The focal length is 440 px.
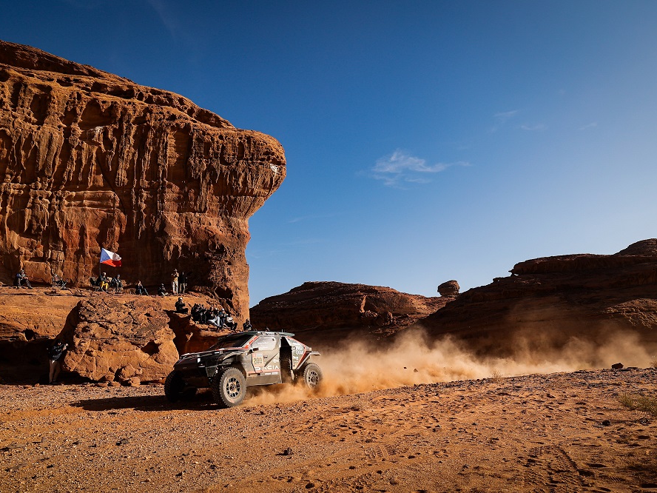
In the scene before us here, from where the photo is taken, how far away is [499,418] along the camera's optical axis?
23.4ft

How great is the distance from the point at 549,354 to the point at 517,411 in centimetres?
2335

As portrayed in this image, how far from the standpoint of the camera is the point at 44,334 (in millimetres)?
16844

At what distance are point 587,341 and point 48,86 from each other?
124 feet

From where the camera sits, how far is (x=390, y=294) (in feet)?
165

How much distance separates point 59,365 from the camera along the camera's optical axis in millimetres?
13368

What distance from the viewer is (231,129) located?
34.9 meters

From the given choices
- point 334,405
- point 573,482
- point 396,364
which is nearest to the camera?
point 573,482

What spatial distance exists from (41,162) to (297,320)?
1112 inches

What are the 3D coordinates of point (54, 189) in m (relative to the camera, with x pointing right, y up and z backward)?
(-17.92, 3.74, -28.48)

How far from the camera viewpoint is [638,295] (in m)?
29.3

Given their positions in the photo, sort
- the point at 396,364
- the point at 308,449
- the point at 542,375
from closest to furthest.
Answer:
1. the point at 308,449
2. the point at 542,375
3. the point at 396,364

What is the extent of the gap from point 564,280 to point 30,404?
3427cm

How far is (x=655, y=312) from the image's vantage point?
27.3 m

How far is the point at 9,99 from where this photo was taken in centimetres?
2746

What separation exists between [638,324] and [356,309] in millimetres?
24885

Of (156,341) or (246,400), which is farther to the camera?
(156,341)

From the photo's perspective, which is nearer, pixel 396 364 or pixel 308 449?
pixel 308 449

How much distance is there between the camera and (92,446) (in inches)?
241

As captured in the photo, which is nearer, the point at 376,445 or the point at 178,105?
the point at 376,445

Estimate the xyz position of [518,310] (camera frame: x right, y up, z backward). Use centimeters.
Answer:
(1374, -464, -3260)

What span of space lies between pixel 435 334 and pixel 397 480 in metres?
32.1

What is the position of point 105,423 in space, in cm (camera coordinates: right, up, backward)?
(-393, -312, -770)
